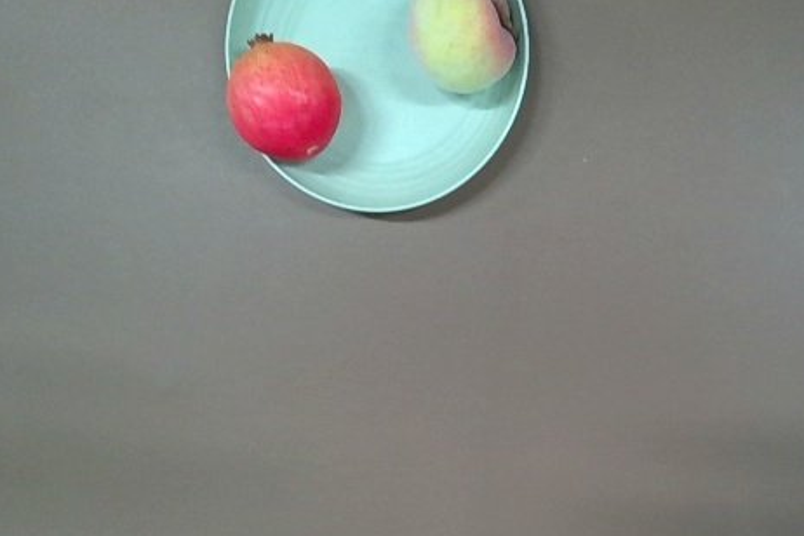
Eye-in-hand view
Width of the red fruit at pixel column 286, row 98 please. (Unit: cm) 7.8 cm
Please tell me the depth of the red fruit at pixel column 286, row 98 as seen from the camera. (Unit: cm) 45.4 cm
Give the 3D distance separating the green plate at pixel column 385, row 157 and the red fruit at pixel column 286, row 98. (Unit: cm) 9.2 cm
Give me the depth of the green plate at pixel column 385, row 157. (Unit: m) 0.524 m
